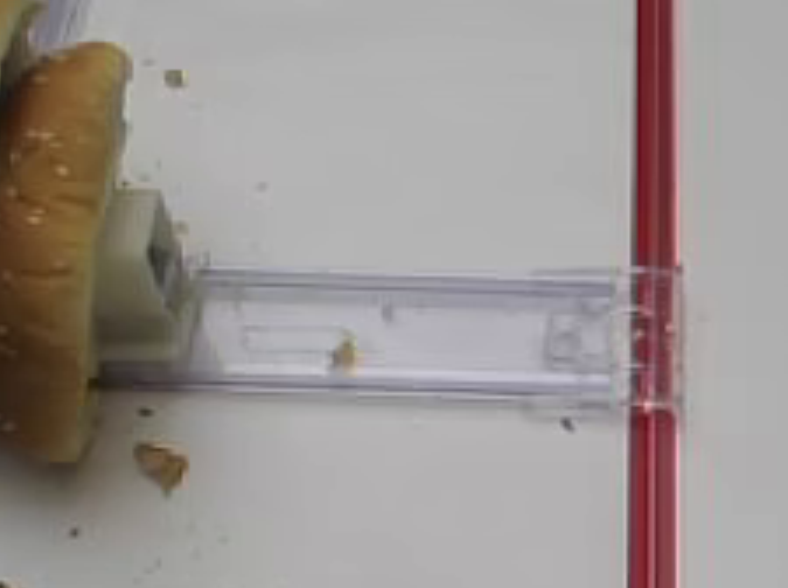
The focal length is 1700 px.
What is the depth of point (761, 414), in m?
0.394
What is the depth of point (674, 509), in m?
0.379
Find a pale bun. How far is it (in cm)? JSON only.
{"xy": [29, 365], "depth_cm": 33.9}
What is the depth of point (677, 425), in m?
0.392
